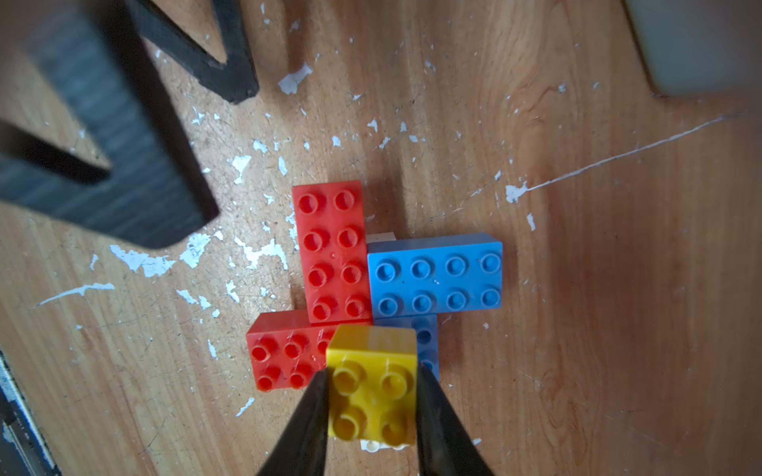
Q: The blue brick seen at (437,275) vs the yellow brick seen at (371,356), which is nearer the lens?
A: yellow brick
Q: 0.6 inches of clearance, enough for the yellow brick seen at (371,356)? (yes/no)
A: no
